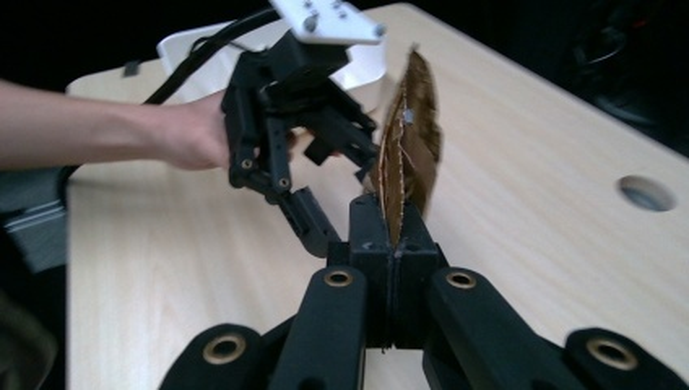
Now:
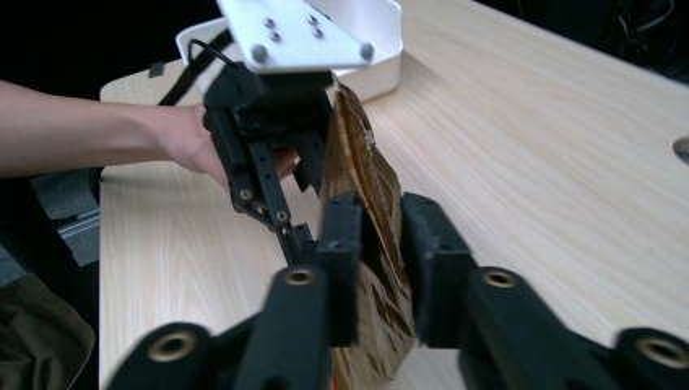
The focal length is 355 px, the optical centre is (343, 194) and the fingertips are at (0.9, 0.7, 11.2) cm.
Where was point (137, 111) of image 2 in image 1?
[126, 108]
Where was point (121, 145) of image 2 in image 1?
[107, 142]
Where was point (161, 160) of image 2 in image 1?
[147, 158]
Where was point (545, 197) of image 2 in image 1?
[508, 225]
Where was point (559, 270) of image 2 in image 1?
[519, 295]
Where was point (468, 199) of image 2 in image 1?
[440, 223]
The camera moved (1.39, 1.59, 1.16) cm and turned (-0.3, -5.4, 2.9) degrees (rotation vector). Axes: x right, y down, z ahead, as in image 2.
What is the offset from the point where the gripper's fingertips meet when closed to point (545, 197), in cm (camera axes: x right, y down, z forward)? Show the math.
Same point in image 1: (508, 225)
Lens distortion: small
With the camera's turn undone = (508, 225) rotated by (0.3, 5.4, -2.9) degrees = (552, 215)
Shift in y = 215 − 197 = 18 px
Pixels from centre = 215 − 194 = 21 px
Depth = (focal length × move down − pixels from centre × move ahead) ÷ shift = (355 × 1.59 − 21 × 1.16) ÷ 18 = (564.45 − 24.36) ÷ 18 = 540.09 ÷ 18 = 30.0 cm
Right of the camera = (x − centre x) × depth ÷ focal length = (545 − 343) × 30.0 ÷ 355 = 17.1 cm
Down from the camera = (y − centre y) × depth ÷ focal length = (197 − 194) × 30.0 ÷ 355 = 0.3 cm
Offset = (right, down, depth) − fingertips = (17.1, 0.3, 30.0) − (0.9, 0.7, 11.2) = (16.2, -0.4, 18.8) cm
Is that point where the fingertips would close? no
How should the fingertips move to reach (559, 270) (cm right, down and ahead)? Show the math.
Same point in image 1: (519, 295)
Lens distortion: small
With the camera's turn undone = (519, 295) rotated by (0.3, 5.4, -2.9) degrees = (568, 288)
Shift in y = 288 − 270 = 18 px
Pixels from centre = 288 − 194 = 94 px
Depth = (focal length × move down − pixels from centre × move ahead) ÷ shift = (355 × 1.59 − 94 × 1.16) ÷ 18 = (564.45 − 109.04) ÷ 18 = 455.41 ÷ 18 = 25.3 cm
Right of the camera ≈ 15.6 cm
Down from the camera ≈ 5.5 cm
Offset = (right, down, depth) − fingertips = (15.6, 5.5, 25.3) − (0.9, 0.7, 11.2) = (14.7, 4.8, 14.1) cm
Is that point where the fingertips would close? no
